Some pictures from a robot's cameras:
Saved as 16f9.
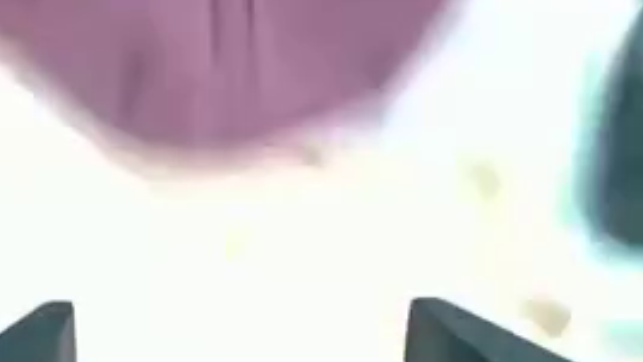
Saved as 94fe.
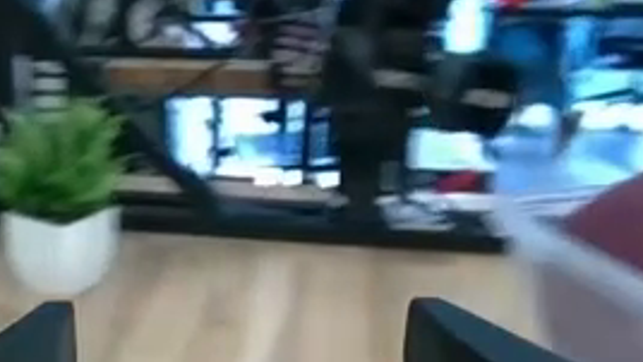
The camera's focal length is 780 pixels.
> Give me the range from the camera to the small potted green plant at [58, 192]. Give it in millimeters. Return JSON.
{"answer_mm": 597}
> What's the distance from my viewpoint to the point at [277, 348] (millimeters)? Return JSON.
{"answer_mm": 555}
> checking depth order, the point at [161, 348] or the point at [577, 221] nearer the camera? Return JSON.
{"answer": "point at [577, 221]"}
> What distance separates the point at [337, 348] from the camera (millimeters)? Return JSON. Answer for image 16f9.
{"answer_mm": 375}
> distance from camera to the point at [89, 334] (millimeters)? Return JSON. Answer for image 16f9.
{"answer_mm": 408}
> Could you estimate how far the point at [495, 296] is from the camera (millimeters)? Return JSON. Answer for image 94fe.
{"answer_mm": 656}
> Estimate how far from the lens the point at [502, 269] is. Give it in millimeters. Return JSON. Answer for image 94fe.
{"answer_mm": 705}
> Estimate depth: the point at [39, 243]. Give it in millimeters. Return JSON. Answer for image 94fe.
{"answer_mm": 602}
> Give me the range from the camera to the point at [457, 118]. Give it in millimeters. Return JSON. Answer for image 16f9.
{"answer_mm": 425}
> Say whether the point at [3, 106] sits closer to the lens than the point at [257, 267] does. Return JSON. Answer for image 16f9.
{"answer": false}
